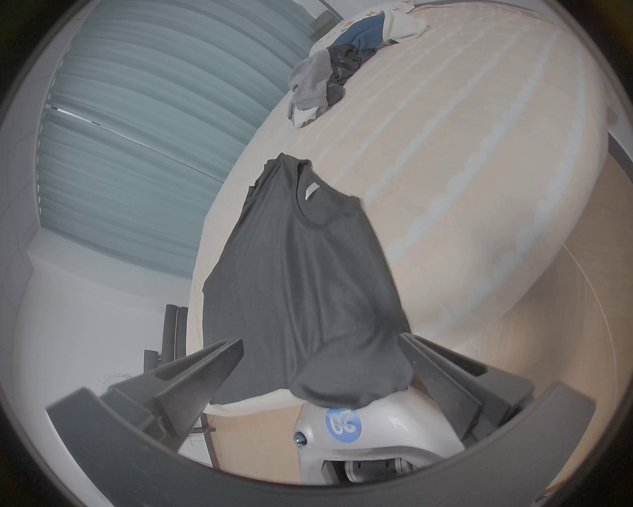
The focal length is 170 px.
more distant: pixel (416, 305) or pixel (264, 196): pixel (264, 196)
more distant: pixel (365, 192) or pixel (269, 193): pixel (269, 193)
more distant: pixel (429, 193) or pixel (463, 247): pixel (429, 193)
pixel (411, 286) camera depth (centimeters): 14
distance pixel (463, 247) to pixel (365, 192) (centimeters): 13
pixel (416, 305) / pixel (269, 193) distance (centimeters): 38
